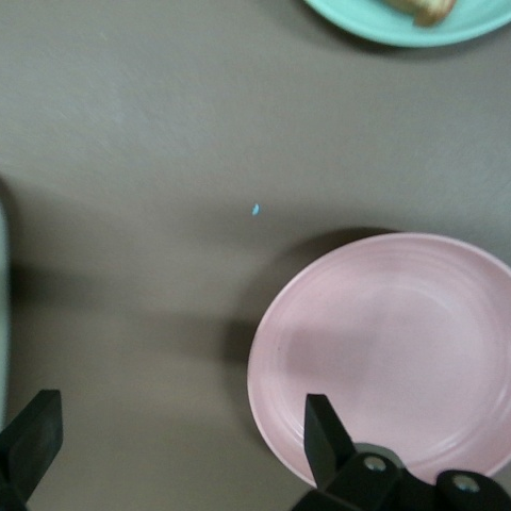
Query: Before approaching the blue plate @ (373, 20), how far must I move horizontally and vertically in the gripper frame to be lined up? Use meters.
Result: right: 0.107 m, up: 0.196 m
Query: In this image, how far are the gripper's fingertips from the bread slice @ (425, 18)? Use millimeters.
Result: roughly 250 mm
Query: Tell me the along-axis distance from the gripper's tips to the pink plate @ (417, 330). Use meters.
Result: roughly 0.130 m
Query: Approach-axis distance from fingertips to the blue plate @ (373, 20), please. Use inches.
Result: roughly 3.7 in
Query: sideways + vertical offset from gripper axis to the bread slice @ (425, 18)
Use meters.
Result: right: 0.133 m, up: 0.193 m
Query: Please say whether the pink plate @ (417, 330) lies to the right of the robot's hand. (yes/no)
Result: yes
